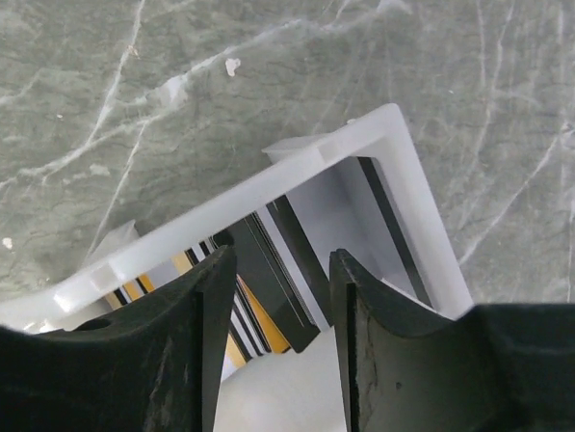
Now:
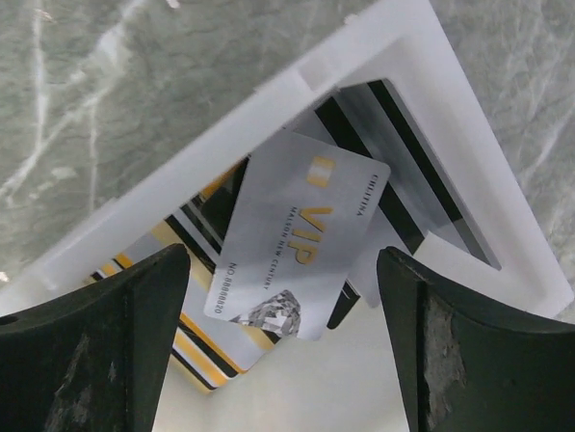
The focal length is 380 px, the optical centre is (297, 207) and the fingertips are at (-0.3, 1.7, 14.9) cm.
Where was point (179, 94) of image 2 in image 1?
[213, 136]
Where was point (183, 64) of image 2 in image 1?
[223, 116]
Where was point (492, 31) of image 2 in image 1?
[444, 158]
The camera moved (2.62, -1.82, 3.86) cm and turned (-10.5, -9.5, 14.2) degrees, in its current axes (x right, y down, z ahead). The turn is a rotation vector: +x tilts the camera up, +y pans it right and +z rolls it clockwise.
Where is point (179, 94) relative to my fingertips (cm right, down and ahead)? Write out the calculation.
Same point in image 1: (213, 136)
Lens distortion: small
Corrected for the turn = (213, 136) rotated by (10.5, 9.5, -14.2) degrees = (251, 80)
Shift in x = 251 - 179 = 72 px
Pixels from centre = 251 - 297 = -46 px
Depth = (focal length · move right - pixels from centre · move ahead) / shift = (380 · 2.62 - (-46) · 3.86) / 72 = (995.6 - (-177.56)) / 72 = 1173.16 / 72 = 16.3 cm
Right of the camera = (x - centre x) · depth / focal length = (179 - 297) · 16.3 / 380 = -5.1 cm
Down from the camera = (y - centre y) · depth / focal length = (94 - 207) · 16.3 / 380 = -4.8 cm
From the fingertips = (right, down, depth) - fingertips = (-5.1, -4.8, 16.3) - (-0.3, 1.7, 14.9) = (-4.8, -6.5, 1.4) cm
Between the fingers? no
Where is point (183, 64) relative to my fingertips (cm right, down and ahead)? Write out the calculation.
Same point in image 1: (223, 116)
Lens distortion: small
Corrected for the turn = (223, 116) rotated by (10.5, 9.5, -14.2) degrees = (255, 56)
Shift in x = 255 - 183 = 72 px
Pixels from centre = 255 - 297 = -42 px
Depth = (focal length · move right - pixels from centre · move ahead) / shift = (380 · 2.62 - (-42) · 3.86) / 72 = (995.6 - (-162.12)) / 72 = 1157.72 / 72 = 16.1 cm
Right of the camera = (x - centre x) · depth / focal length = (183 - 297) · 16.1 / 380 = -4.8 cm
Down from the camera = (y - centre y) · depth / focal length = (64 - 207) · 16.1 / 380 = -6.1 cm
From the fingertips = (right, down, depth) - fingertips = (-4.8, -6.1, 16.1) - (-0.3, 1.7, 14.9) = (-4.5, -7.8, 1.2) cm
Between the fingers? no
